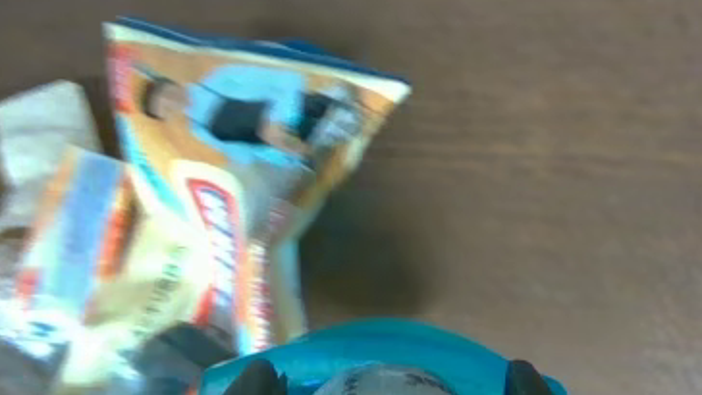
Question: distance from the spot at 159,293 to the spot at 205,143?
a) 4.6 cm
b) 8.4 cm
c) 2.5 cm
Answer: b) 8.4 cm

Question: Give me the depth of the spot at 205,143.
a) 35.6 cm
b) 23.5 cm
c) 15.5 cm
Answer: b) 23.5 cm

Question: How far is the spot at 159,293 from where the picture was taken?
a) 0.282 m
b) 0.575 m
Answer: a) 0.282 m

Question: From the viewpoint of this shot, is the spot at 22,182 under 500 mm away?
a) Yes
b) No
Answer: a) Yes

